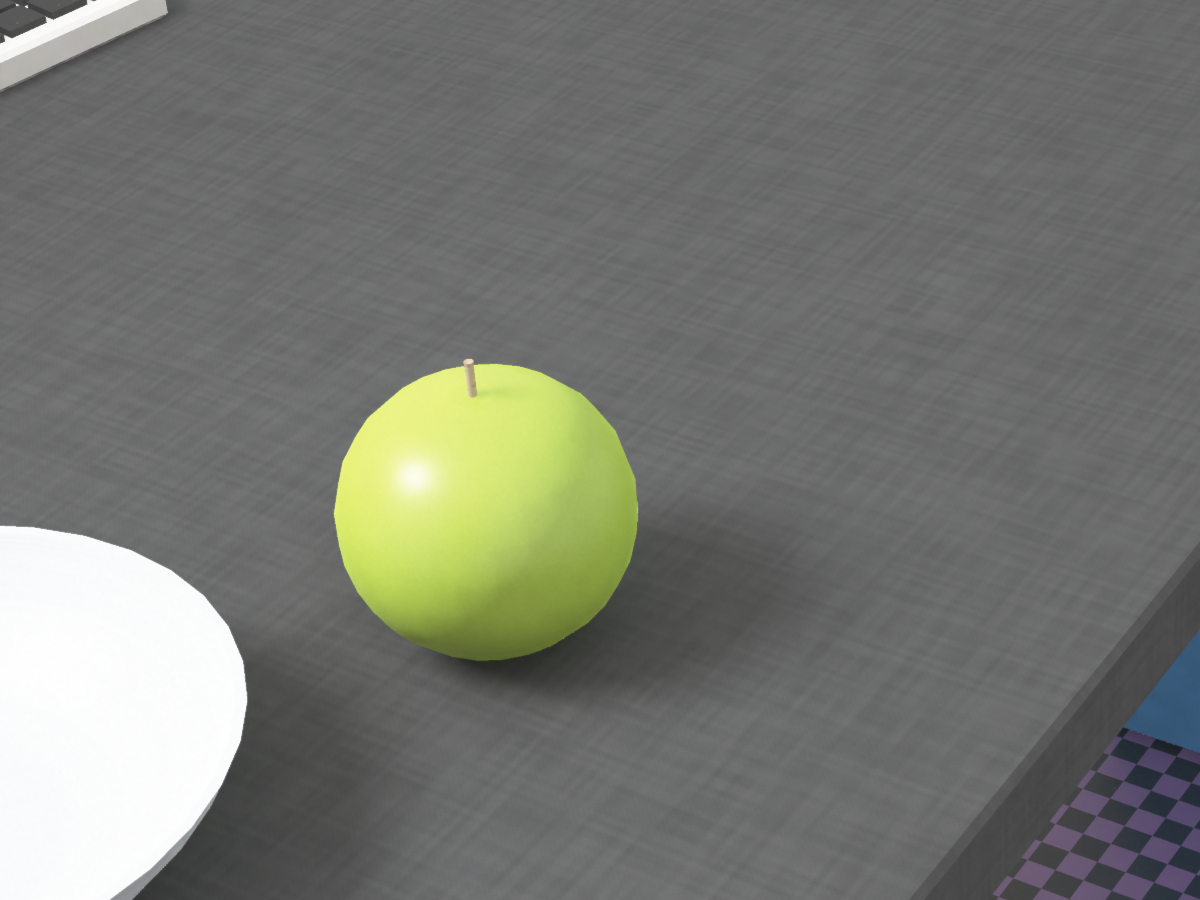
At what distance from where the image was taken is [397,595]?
74.2cm

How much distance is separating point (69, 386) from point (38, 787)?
0.646 feet

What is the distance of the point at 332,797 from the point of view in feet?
2.41

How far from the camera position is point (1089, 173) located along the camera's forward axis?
964 millimetres

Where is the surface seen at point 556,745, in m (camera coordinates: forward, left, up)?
(0.743, 0.011, -0.075)

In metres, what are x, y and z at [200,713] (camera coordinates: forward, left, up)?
(0.728, 0.099, -0.066)

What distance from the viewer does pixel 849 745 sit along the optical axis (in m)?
0.73

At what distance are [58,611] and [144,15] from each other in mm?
400

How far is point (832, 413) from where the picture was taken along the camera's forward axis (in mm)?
859

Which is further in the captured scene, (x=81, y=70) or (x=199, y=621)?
(x=81, y=70)

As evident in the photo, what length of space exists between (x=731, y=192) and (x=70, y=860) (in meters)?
0.36

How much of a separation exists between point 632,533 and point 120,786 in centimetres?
14.5

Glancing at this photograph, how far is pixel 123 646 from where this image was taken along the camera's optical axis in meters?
0.76

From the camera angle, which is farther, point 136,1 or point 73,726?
point 136,1

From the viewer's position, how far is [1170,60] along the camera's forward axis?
40.40 inches

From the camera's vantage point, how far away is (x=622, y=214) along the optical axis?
96.6 centimetres

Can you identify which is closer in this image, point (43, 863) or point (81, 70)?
point (43, 863)

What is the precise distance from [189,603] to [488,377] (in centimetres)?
9.6

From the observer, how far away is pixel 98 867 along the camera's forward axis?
70.9 cm

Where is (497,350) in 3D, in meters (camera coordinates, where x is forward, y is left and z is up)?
(0.902, 0.032, 0.031)

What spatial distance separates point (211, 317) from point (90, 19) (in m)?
0.21
